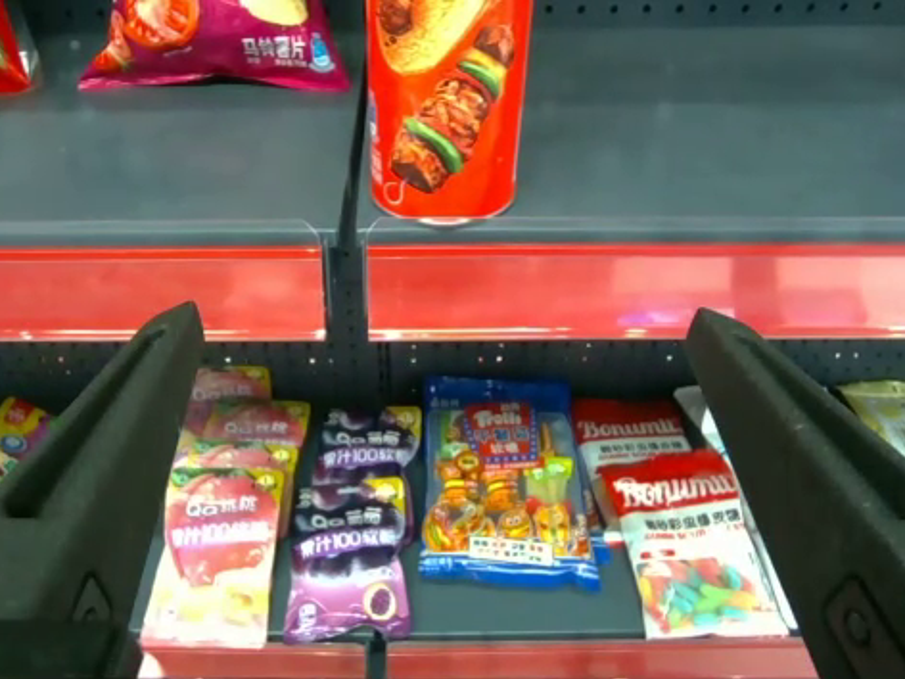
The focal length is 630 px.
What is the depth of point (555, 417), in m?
0.679
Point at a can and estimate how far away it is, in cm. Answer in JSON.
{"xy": [447, 45], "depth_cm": 21.8}
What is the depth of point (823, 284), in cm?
25.6
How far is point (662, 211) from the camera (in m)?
0.260
